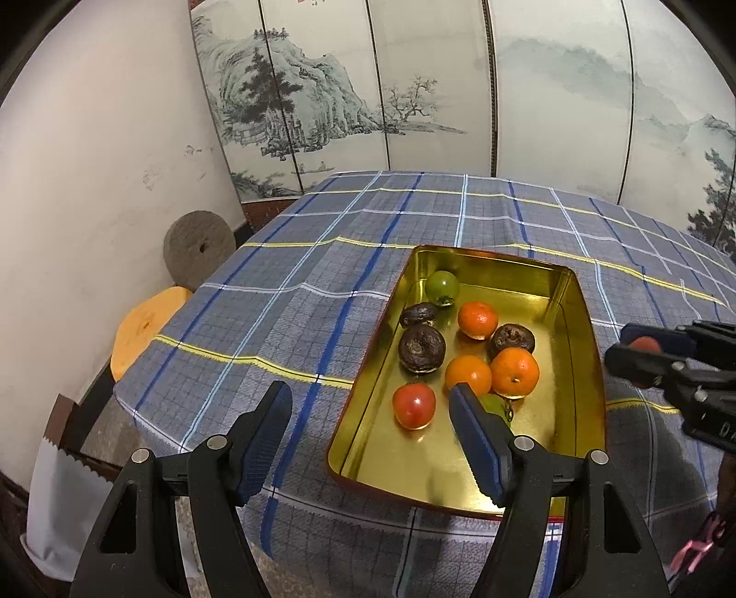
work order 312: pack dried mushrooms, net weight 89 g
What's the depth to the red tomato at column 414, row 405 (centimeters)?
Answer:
18.7 centimeters
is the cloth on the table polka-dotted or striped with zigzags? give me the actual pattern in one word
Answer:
plaid
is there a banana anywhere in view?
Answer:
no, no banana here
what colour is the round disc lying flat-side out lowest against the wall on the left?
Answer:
yellowish orange
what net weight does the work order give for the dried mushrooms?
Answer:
the net weight is 89 g.
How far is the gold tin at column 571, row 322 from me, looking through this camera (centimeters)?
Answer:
22.8 centimeters
